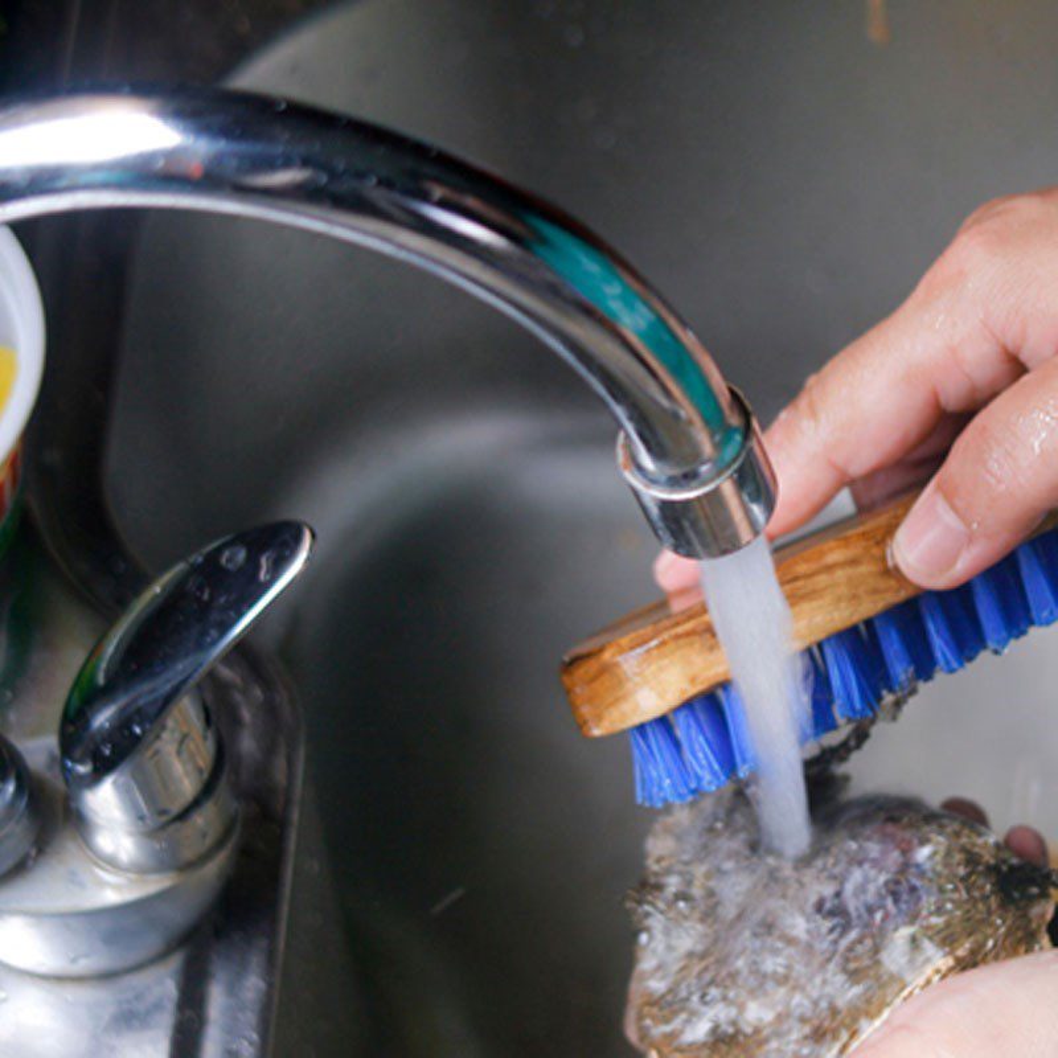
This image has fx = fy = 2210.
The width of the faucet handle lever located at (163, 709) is 3 cm.
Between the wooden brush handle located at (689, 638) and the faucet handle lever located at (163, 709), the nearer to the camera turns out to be the faucet handle lever.
